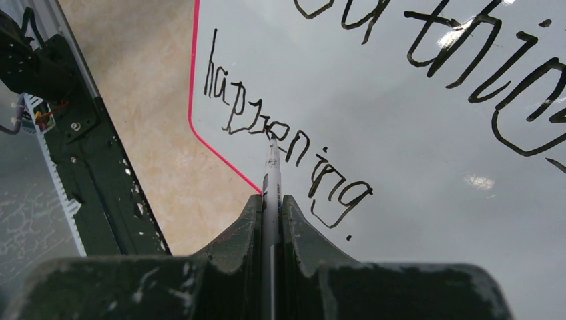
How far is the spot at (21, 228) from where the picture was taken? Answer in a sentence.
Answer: The range from the camera to the spot at (21, 228) is 45.7 centimeters.
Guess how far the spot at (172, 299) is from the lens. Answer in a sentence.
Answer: The distance from the camera to the spot at (172, 299) is 3.0 centimeters.
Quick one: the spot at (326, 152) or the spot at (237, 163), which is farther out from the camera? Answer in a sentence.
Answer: Between the spot at (237, 163) and the spot at (326, 152), the more distant from the lens is the spot at (237, 163).
